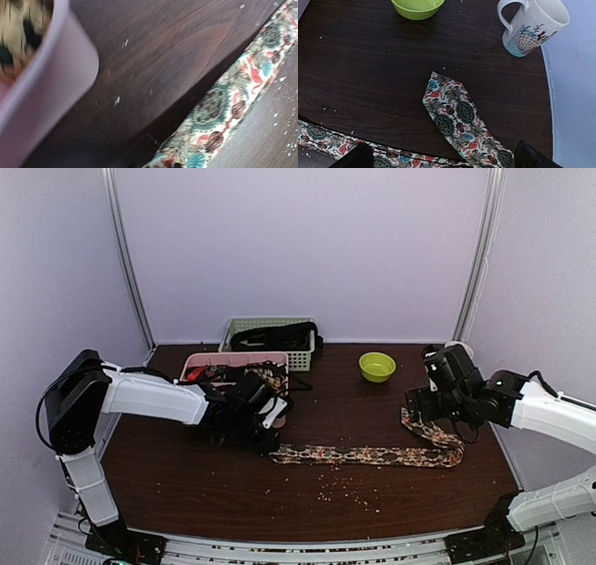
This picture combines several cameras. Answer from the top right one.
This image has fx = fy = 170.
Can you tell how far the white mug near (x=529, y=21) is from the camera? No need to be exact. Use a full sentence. From the lens, the white mug near (x=529, y=21) is about 26 centimeters away.
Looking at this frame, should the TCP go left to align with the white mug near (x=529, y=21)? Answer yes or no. no
